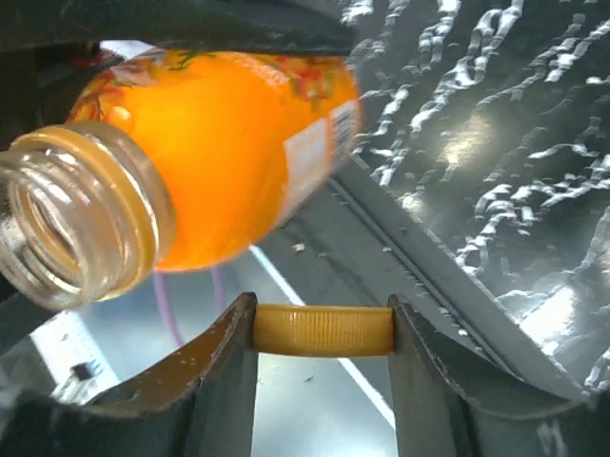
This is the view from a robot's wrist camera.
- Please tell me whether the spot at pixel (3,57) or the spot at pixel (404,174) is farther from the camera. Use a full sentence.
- When the spot at pixel (3,57) and the spot at pixel (404,174) are compared by camera distance, the farther is the spot at pixel (404,174).
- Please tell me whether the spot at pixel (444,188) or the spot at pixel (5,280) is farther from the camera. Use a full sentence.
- When the spot at pixel (444,188) and the spot at pixel (5,280) are compared by camera distance, the farther is the spot at pixel (444,188).
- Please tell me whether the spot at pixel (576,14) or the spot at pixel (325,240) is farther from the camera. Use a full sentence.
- When the spot at pixel (576,14) and the spot at pixel (325,240) are compared by camera distance, the farther is the spot at pixel (325,240).
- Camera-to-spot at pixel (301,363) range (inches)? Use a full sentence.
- Seen from the camera, the spot at pixel (301,363) lies at a depth of 21.9 inches.
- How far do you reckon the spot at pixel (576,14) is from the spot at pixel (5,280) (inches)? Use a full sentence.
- Between the spot at pixel (576,14) and the spot at pixel (5,280), the distance is 18.2 inches.
